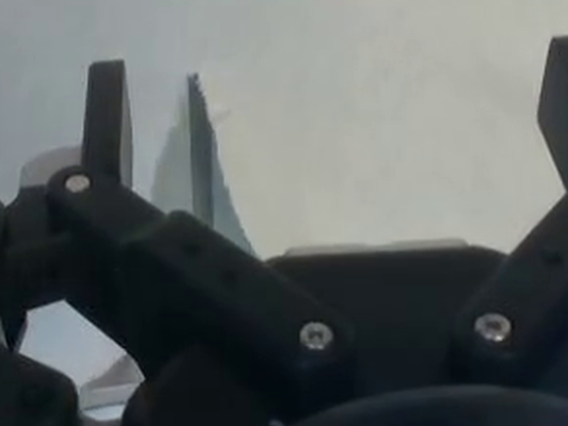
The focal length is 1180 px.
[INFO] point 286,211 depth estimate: 50.2 centimetres
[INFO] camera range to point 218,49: 44.5 centimetres
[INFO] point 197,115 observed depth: 46.3 centimetres
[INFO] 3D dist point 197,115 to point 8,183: 8.2 centimetres
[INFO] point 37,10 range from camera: 42.3 centimetres
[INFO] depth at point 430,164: 49.9 centimetres
